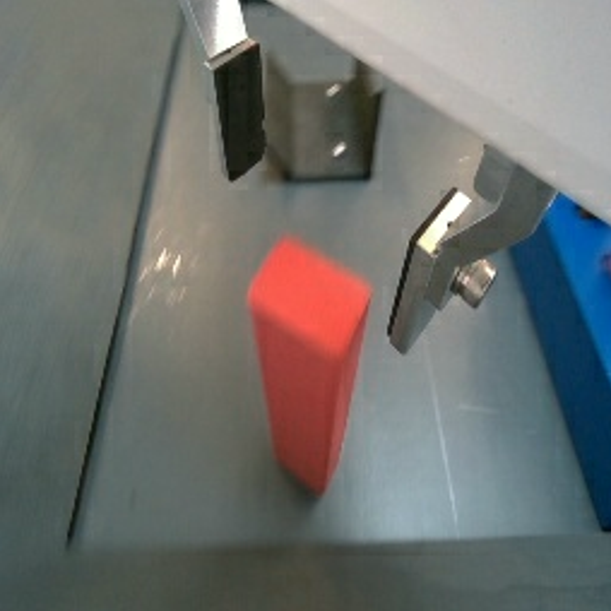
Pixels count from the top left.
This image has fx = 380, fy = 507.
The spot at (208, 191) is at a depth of 37.0 centimetres.
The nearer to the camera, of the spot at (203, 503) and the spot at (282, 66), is the spot at (203, 503).
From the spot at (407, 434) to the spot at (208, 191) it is 25.1 centimetres.
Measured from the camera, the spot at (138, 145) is 37.0 centimetres away.
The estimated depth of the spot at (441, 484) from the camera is 25.6 centimetres.
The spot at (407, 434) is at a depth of 27.1 centimetres.
